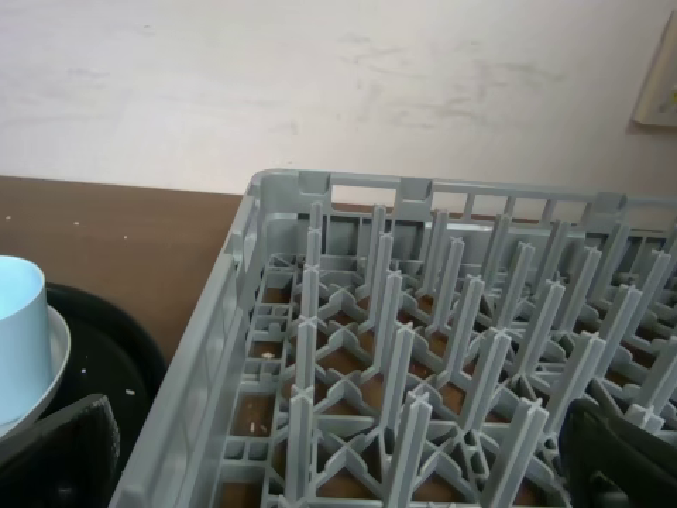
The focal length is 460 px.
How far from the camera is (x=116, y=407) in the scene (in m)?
0.297

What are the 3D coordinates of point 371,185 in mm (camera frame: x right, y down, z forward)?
(32, -66, 443)

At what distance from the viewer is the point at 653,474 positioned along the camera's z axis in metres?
0.068

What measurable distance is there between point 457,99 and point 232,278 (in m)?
0.404

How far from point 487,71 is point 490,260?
25.7 centimetres

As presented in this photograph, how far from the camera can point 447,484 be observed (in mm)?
260

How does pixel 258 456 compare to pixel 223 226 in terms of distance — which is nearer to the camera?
pixel 258 456

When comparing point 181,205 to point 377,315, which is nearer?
point 377,315

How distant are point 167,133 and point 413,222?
35.6 cm

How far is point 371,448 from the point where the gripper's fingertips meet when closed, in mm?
197

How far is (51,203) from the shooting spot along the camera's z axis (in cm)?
56.5

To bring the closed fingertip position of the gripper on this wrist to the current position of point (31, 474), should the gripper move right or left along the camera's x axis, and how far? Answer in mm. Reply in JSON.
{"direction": "left", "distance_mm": 45}

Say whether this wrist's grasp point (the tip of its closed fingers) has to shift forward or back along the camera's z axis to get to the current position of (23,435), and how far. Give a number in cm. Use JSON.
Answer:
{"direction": "back", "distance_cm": 2.4}

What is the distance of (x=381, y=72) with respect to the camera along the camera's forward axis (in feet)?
1.806

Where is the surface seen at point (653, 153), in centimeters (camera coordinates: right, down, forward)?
(40.7, -13.0, 59.1)

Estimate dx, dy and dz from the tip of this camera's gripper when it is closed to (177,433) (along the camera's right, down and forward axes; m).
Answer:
(-0.067, 0.042, 0.097)

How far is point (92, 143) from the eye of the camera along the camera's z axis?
606 mm

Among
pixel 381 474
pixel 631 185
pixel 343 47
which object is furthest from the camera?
pixel 631 185

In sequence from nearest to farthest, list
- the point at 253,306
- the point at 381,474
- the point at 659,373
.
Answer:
1. the point at 381,474
2. the point at 659,373
3. the point at 253,306

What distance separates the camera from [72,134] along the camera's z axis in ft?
1.968

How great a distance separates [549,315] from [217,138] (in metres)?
0.453

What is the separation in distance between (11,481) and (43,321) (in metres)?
0.243

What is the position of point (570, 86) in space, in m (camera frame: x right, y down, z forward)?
(0.280, -0.202, 0.553)

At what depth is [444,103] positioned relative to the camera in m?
0.567

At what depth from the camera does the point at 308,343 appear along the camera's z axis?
267mm

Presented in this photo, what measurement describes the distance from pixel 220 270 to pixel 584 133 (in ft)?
1.692

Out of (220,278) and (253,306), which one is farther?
(253,306)
